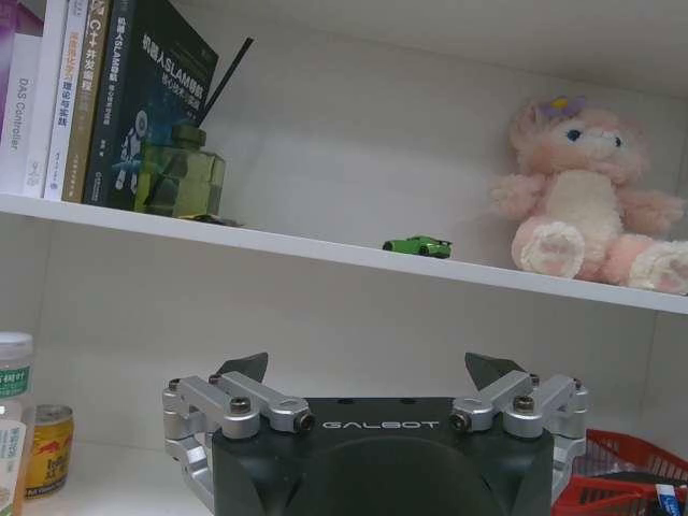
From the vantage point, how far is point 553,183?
57.0 centimetres

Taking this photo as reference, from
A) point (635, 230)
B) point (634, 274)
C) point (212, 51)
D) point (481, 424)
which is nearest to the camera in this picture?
point (481, 424)

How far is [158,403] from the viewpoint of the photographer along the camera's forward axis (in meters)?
0.645

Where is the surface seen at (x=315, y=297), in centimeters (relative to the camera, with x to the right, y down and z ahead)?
(-4.5, 5.1, 65.3)

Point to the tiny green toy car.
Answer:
[416, 246]

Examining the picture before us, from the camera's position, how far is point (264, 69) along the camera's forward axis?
2.081 feet

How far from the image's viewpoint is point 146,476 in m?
0.573

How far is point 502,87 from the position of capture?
660 mm

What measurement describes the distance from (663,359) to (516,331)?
23.5 centimetres

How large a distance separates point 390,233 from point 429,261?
24.5 centimetres

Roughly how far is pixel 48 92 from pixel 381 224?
43.9 cm

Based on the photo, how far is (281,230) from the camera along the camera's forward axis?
25.39 inches

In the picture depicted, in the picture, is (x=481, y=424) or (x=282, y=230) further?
(x=282, y=230)

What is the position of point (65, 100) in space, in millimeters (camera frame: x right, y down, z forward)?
(-292, -171, 438)

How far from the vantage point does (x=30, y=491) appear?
0.483 metres

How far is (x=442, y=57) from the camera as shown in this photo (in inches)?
25.61

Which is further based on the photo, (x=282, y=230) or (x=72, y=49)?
(x=282, y=230)

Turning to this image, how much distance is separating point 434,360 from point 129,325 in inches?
18.53
